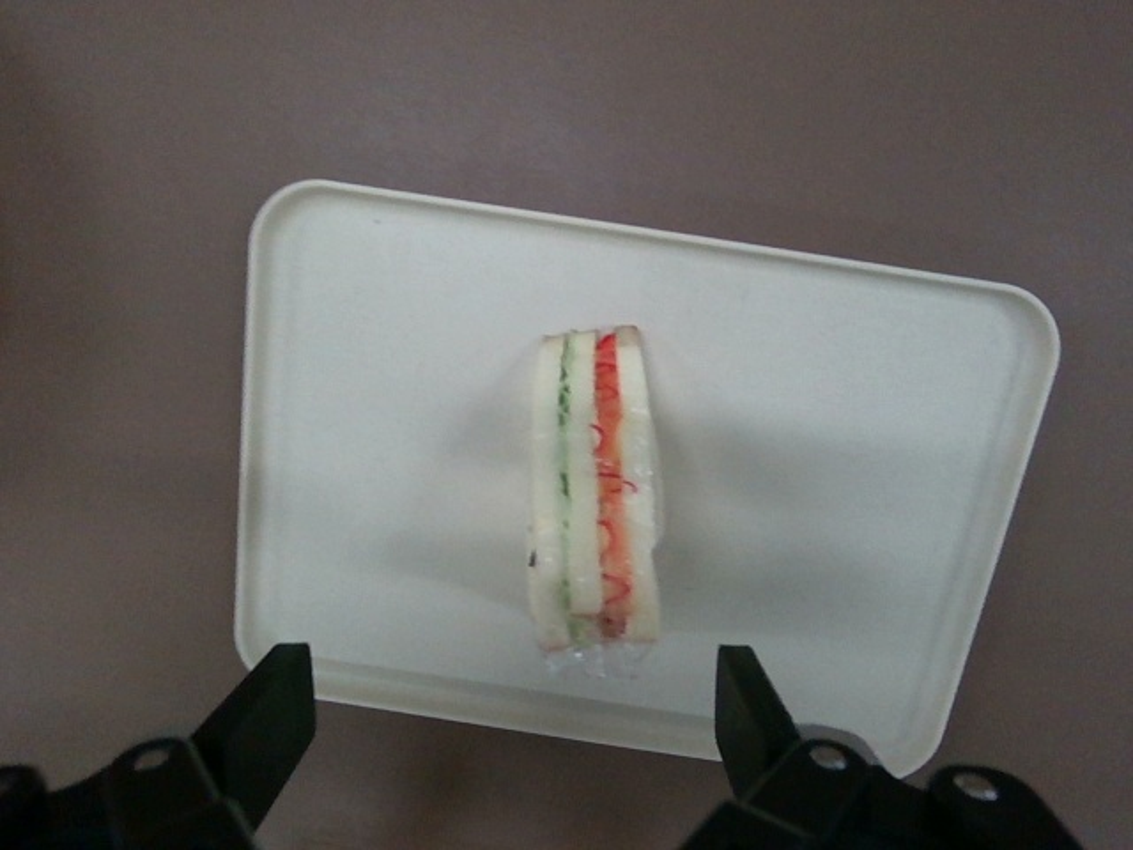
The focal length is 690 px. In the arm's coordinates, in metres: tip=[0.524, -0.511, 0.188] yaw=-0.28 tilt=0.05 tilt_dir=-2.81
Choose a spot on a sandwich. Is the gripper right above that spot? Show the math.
Sandwich: at (601, 505)
Going straight down, the gripper lands at: (550, 513)
Gap right in the picture ≈ 0.020 m
Gap up in the picture ≈ 0.004 m
Picture right, in the arm's axes = (cos(yaw), sin(yaw)) = (cos(-0.28), sin(-0.28)) = (0.961, -0.276)
Picture up, in the arm's axes = (-sin(yaw), cos(yaw)) = (0.276, 0.961)
Move = gap right · picture right + gap up · picture up = 0.020 · (0.961, -0.276) + 0.004 · (0.276, 0.961) = (0.020, -0.002) m
Target = tip + move = (0.524, -0.511) + (0.020, -0.002) = (0.544, -0.513) m
Distance to move = √(0.020² + (-0.002)²) = 0.02010 m
Lined up (within 0.02 m)? 0.02010 ≥ 0.02, so no
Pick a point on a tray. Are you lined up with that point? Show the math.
Tray: at (832, 427)
Going straight down, the gripper lands at: (550, 513)
Gap right in the picture ≈ 0.133 m
Gap up in the picture ≈ 0.021 m
Picture right, in the arm's axes = (cos(yaw), sin(yaw)) = (cos(-0.28), sin(-0.28)) = (0.961, -0.276)
Picture up, in the arm's axes = (-sin(yaw), cos(yaw)) = (0.276, 0.961)
Move = gap right · picture right + gap up · picture up = 0.133 · (0.961, -0.276) + 0.021 · (0.276, 0.961) = (0.134, -0.017) m
Target = tip + move = (0.524, -0.511) + (0.134, -0.017) = (0.658, -0.528) m
Distance to move = √(0.134² + (-0.017)²) = 0.135 m
Lined up (within 0.02 m)? 0.135 ≥ 0.02, so no
